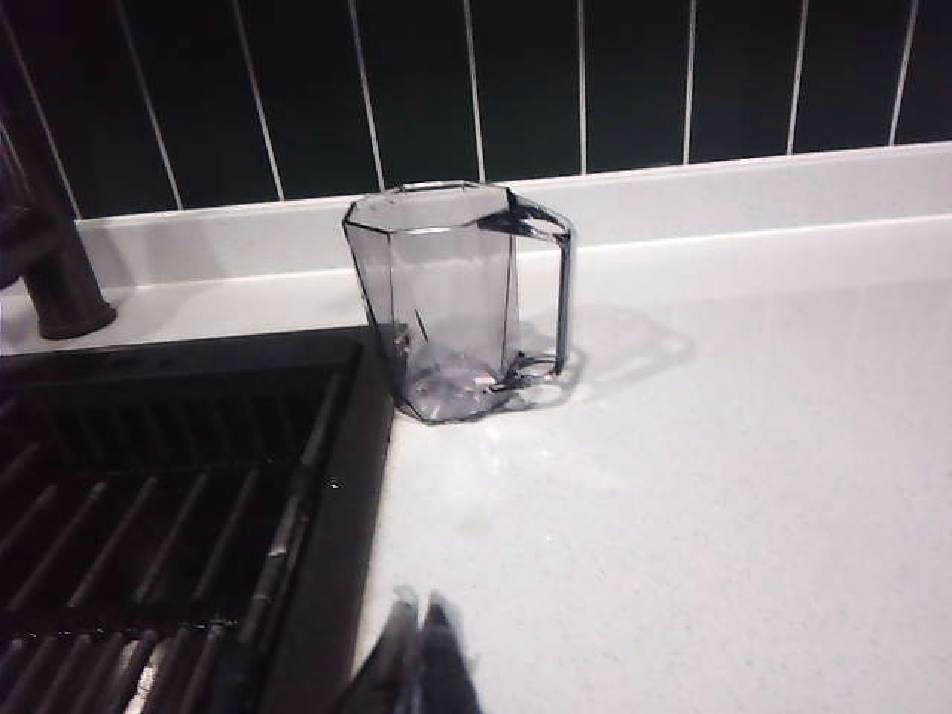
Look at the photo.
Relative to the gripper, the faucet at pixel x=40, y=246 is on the left.
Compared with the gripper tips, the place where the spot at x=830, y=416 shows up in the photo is higher.
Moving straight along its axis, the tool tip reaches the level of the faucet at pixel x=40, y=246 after 32.9 centimetres.
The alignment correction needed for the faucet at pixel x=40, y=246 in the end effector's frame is 27.5 centimetres left and 8.2 centimetres down.
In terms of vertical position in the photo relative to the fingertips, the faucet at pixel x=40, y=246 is further up.
